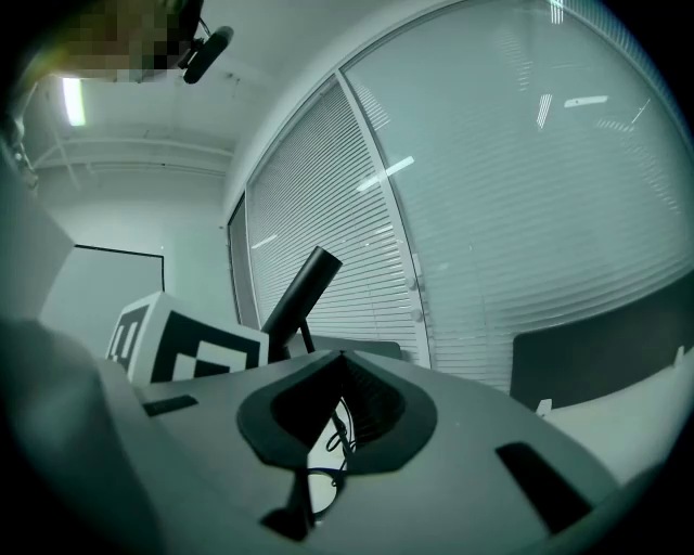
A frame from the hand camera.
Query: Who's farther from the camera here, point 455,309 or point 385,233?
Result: point 385,233
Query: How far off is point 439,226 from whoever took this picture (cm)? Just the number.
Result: 40.3
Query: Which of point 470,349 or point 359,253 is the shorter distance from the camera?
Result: point 470,349
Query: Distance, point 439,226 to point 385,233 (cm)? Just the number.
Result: 17.0
